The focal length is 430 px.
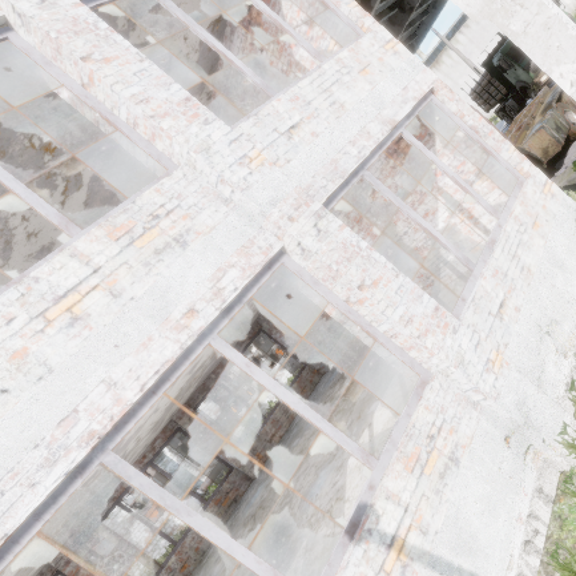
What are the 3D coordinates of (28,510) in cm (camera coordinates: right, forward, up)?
(-174, 290, -151)

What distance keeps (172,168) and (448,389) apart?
150 inches

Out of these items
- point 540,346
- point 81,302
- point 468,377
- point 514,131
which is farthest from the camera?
point 514,131

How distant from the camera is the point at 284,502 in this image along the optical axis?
339 inches

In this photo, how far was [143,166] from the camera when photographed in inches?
379

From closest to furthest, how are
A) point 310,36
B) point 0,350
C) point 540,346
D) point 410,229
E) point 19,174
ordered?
point 0,350, point 540,346, point 19,174, point 310,36, point 410,229

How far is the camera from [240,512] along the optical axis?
37.6 ft

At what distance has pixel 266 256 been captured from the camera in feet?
14.8

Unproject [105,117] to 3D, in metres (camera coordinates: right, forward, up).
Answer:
(-1.84, 4.82, 1.71)

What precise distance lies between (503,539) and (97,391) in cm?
404

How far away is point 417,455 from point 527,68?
23720mm

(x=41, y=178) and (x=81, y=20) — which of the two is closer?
(x=81, y=20)

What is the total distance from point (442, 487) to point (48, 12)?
6080mm

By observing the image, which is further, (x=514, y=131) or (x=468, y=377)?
(x=514, y=131)

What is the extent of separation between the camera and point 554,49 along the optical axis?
6568 mm

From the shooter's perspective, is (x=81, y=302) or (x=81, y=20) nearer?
(x=81, y=302)

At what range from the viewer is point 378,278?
182 inches

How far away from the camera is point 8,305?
3.50 m

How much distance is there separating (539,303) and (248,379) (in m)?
30.9

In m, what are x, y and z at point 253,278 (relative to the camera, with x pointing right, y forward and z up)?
(-0.33, 4.45, 0.07)

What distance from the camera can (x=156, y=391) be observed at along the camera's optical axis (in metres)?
3.64

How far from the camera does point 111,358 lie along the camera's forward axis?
3544 mm

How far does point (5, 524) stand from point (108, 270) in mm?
2021
